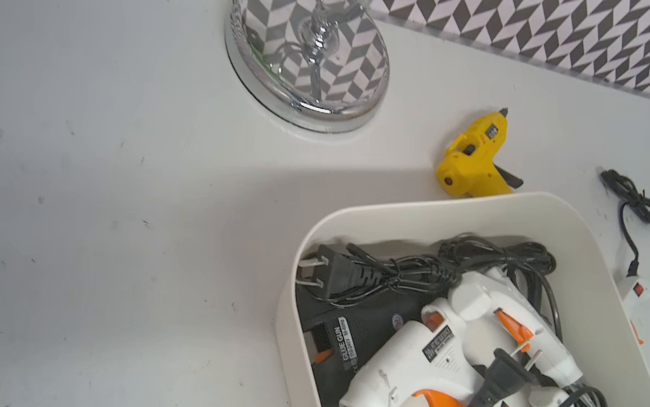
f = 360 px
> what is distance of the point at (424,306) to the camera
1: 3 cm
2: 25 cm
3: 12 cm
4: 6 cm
2
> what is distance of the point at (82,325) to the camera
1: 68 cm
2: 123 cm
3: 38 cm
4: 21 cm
4
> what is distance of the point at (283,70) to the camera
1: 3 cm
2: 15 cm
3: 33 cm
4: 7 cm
3
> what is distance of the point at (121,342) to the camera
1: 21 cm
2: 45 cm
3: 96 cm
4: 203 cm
1
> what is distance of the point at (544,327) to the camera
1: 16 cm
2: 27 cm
2
